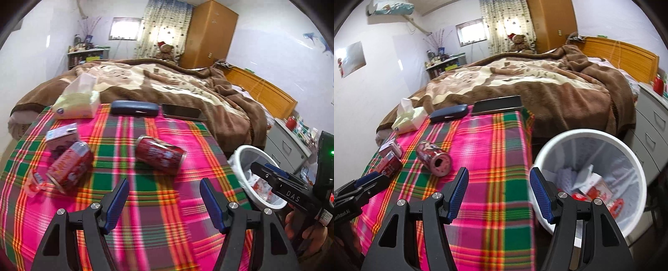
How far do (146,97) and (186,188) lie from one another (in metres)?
0.445

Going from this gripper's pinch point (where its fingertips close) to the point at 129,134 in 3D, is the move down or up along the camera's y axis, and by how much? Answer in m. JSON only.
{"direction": "up", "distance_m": 0.064}

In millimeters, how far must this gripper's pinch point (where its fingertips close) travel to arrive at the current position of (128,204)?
92

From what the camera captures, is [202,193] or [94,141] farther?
[94,141]

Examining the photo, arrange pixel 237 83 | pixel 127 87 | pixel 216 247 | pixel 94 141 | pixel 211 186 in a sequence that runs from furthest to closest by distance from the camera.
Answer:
pixel 237 83, pixel 127 87, pixel 94 141, pixel 216 247, pixel 211 186

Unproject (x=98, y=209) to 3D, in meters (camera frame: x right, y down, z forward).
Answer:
(-0.045, 0.042, 0.069)

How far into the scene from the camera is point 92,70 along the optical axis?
2.746ft

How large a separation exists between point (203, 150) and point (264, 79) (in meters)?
1.457

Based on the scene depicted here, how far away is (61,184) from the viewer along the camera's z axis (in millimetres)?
132

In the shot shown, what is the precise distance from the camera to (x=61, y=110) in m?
0.256

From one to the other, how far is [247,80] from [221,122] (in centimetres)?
113.8

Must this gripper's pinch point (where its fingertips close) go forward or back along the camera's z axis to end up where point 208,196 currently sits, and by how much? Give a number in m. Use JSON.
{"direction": "back", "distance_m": 0.038}

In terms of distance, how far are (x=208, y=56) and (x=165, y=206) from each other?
2.176 meters

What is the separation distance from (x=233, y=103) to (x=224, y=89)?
0.705ft

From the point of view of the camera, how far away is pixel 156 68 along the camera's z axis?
122.2cm

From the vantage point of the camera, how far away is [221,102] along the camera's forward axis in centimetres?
81.0

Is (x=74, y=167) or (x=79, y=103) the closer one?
(x=74, y=167)

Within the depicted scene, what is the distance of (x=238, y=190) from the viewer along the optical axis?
0.777 ft

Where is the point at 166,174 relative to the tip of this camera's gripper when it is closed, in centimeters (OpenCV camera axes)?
(0.3, 1.8, 10.5)

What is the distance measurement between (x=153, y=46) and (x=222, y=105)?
2.134m

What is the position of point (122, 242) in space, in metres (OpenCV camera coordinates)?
(-0.058, 0.131, 0.132)

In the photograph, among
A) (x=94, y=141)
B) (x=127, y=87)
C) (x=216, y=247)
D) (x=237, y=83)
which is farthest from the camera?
(x=237, y=83)

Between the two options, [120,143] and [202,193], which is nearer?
[202,193]

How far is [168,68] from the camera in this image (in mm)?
1309

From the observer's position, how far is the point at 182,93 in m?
0.672

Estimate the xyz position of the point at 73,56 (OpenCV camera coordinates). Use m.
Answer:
(-1.604, -1.568, 1.384)

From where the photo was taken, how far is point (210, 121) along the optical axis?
65.2cm
